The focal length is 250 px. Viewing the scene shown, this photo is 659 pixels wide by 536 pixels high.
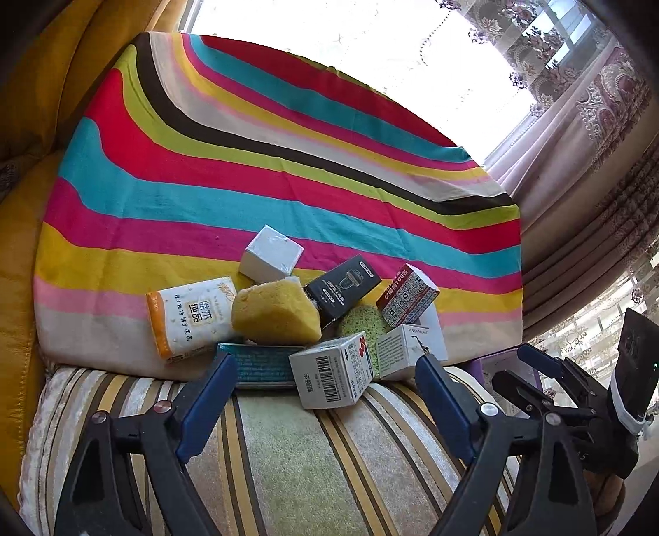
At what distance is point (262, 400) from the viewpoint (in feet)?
0.541

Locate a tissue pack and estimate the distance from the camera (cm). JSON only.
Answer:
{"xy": [190, 318], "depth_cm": 16.3}

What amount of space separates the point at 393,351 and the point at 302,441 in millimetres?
117

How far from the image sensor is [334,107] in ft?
1.638

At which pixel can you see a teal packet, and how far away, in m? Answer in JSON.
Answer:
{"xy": [260, 363], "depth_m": 0.170}

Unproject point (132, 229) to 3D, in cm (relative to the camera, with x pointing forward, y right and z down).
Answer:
(19.8, -19.4, -5.7)

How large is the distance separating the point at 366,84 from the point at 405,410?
26.83 inches

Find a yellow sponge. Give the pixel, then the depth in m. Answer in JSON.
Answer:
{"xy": [276, 313], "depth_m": 0.154}

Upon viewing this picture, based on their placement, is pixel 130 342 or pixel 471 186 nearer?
pixel 130 342

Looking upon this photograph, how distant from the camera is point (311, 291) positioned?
21.3cm

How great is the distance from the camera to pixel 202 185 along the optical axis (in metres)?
0.267

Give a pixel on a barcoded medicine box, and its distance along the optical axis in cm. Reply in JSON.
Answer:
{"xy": [330, 371], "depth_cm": 15.5}

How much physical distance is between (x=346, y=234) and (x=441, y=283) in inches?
7.29

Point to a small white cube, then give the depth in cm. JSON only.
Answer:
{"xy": [270, 258], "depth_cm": 21.6}

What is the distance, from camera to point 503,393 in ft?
0.448

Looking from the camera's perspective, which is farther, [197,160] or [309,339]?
[197,160]

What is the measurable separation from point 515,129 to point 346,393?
3.198 feet

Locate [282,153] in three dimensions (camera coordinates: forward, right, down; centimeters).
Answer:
(38.0, -7.1, -21.9)

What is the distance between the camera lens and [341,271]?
0.787 ft

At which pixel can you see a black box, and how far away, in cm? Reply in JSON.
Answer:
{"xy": [342, 289], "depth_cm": 22.9}

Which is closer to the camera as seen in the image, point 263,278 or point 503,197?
point 263,278

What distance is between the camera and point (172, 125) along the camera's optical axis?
0.269 m

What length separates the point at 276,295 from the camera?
6.23 inches
